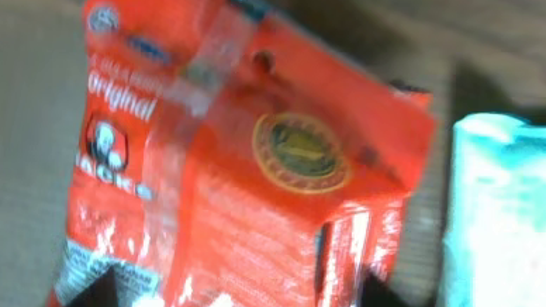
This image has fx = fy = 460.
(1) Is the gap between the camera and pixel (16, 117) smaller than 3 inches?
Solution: no
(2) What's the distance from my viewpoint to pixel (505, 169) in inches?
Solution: approx. 6.3 inches
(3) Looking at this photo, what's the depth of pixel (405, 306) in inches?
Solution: approx. 3.0 inches
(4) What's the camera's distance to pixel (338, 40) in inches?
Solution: approx. 6.6 inches
